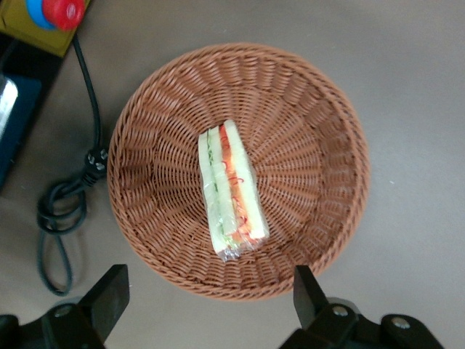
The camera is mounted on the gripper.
- Is a small rightward camera yaw a good way to centre the basket at (320, 116)?
- Yes.
- Would you need to subtract from the basket at (320, 116)'s x-coordinate to reach the centre's x?
- Yes.
